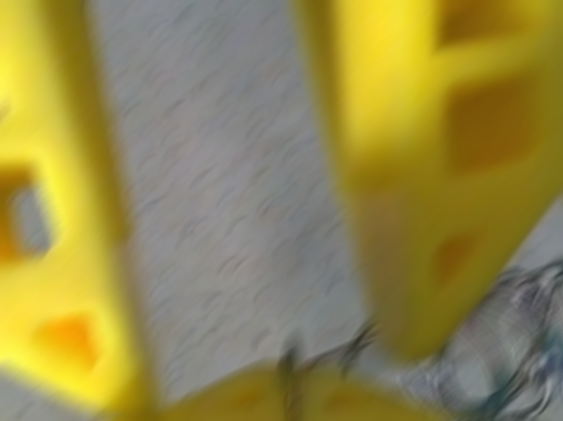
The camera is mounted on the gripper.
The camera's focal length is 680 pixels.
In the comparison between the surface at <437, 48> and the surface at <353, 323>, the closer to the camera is the surface at <437, 48>.
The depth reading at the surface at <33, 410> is 0.228 m.
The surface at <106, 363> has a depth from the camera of 0.067 m.
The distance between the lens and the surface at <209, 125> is 0.288 m.
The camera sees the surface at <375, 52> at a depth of 0.066 m.
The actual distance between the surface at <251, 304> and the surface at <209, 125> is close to 0.080 m.
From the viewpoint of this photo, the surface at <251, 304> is 0.259 m away.
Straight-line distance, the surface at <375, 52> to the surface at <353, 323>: 0.207 m.
